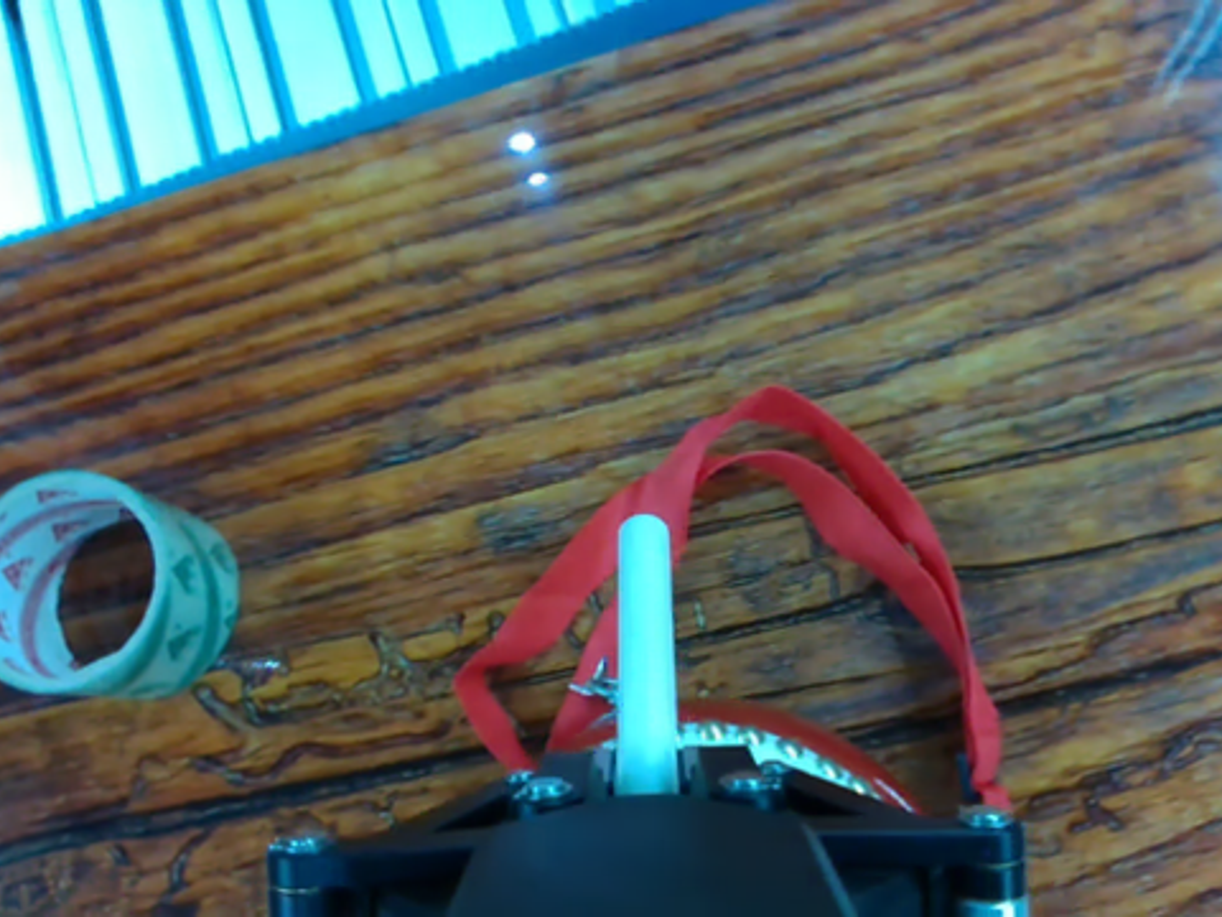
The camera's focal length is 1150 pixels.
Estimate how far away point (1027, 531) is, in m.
0.477
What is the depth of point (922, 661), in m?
0.469
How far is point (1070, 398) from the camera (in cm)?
48.7
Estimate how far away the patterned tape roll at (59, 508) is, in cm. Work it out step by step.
Actual size: about 8.4 cm
Opposite edges: (92, 692), (101, 476)
Size in the image = sqrt((101 - 92)^2 + (692 - 476)^2) = 216 px
Depth = focal length * actual size / size in the image = 1150 * 8.4 / 216 = 44.7 cm
